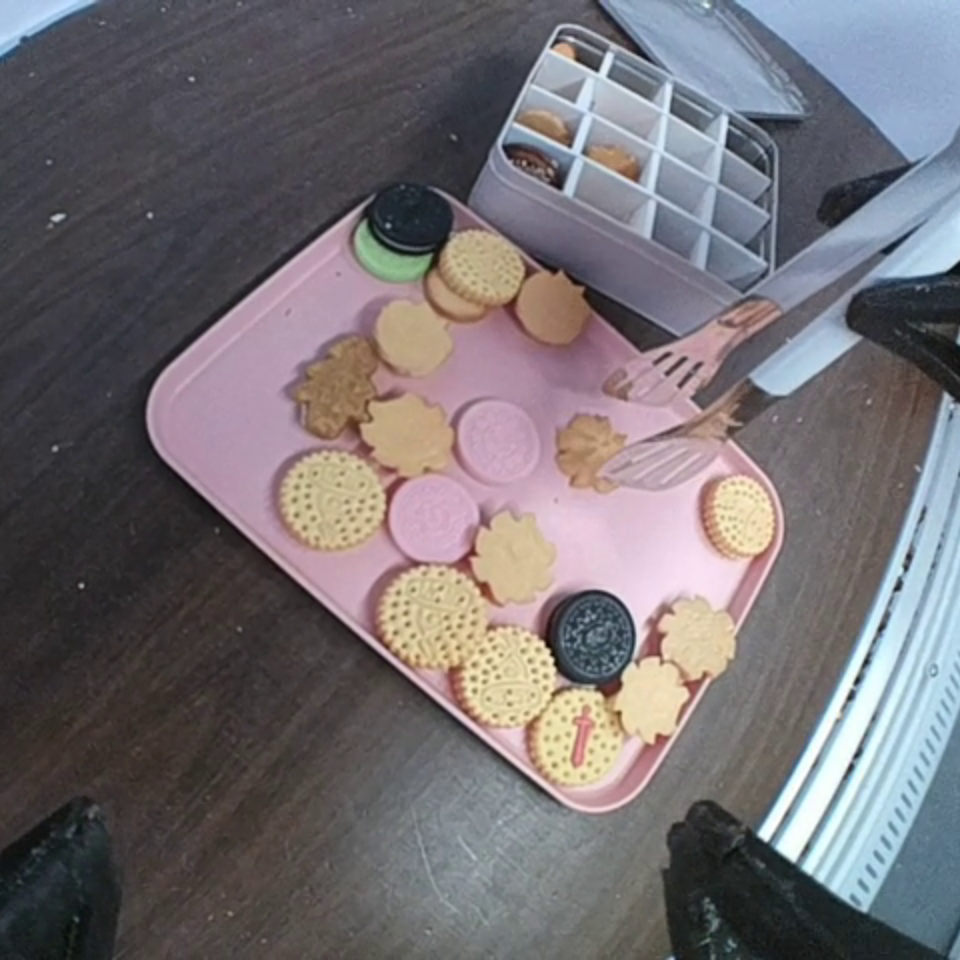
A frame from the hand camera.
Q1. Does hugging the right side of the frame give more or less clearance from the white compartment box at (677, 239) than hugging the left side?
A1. less

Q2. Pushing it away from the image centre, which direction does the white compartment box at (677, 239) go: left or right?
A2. right

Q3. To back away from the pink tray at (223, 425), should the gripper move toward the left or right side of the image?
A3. right

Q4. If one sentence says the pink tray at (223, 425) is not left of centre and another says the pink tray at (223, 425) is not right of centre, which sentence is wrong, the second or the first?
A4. the first

